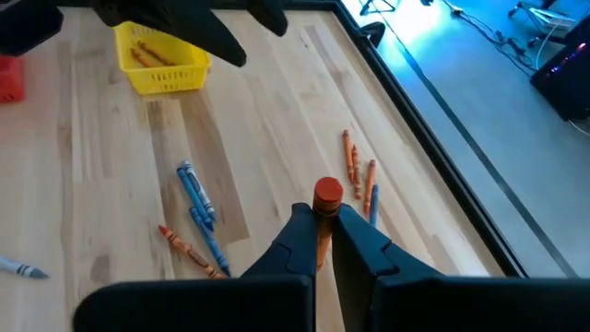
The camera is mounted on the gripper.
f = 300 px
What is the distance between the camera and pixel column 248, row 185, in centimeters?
Around 38.9cm

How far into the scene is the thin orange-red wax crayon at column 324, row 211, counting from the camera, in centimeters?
Around 9.3cm

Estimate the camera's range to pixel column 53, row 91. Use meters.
Around 0.393m

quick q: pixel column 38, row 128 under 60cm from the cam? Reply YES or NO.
YES

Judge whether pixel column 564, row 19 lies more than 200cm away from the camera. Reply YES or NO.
YES

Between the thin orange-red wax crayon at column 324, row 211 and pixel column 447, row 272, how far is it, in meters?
Around 0.374m

